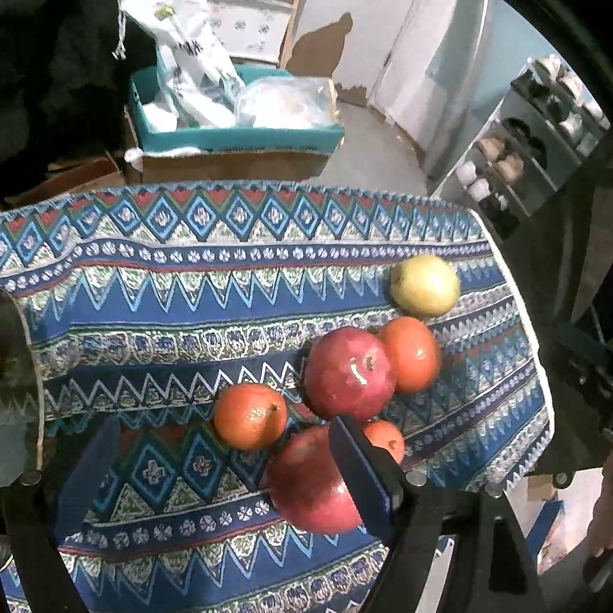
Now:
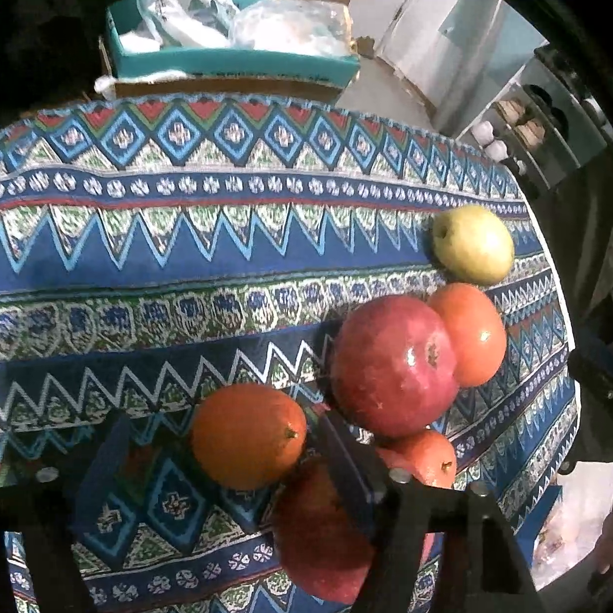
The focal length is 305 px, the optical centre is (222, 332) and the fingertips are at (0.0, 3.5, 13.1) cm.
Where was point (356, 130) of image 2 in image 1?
[330, 204]
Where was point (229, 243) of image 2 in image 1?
[236, 297]
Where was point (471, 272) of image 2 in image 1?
[419, 308]
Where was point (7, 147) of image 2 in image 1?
[73, 214]
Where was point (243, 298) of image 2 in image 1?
[246, 333]
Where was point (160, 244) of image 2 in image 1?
[192, 297]
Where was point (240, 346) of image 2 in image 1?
[244, 364]
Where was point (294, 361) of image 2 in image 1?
[280, 374]
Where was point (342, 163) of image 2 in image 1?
[318, 232]
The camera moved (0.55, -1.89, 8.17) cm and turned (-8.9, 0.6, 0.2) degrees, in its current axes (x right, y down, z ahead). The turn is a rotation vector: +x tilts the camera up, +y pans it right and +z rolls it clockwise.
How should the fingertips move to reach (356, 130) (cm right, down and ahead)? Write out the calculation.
Match in image 1: (330, 204)
Lens distortion: too large to triangulate
Estimated depth ≈ 19.1 cm
Right of the camera ≈ 10.9 cm
Down from the camera ≈ -16.4 cm
From the fingertips = (right, down, depth) - fingertips = (10.9, -16.4, 19.1) - (0.0, 3.5, 13.1) = (10.9, -19.9, 6.0) cm
Between the fingers? no
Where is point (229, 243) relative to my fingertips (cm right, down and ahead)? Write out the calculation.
Match in image 1: (236, 297)
Lens distortion: small
Corrected for the turn = (236, 297) rotated by (8.9, -0.6, -0.2) degrees = (233, 248)
Shift in y = 248 - 243 = 5 px, too small to triangulate
Estimated depth ≈ 16.3 cm
Right of the camera = (x - centre x) · depth / focal length = (229 - 222) · 16.3 / 305 = 0.4 cm
Down from the camera = (y - centre y) · depth / focal length = (243 - 332) · 16.3 / 305 = -4.8 cm
From the fingertips = (right, down, depth) - fingertips = (0.4, -4.8, 16.3) - (0.0, 3.5, 13.1) = (0.4, -8.3, 3.2) cm
Between the fingers? no
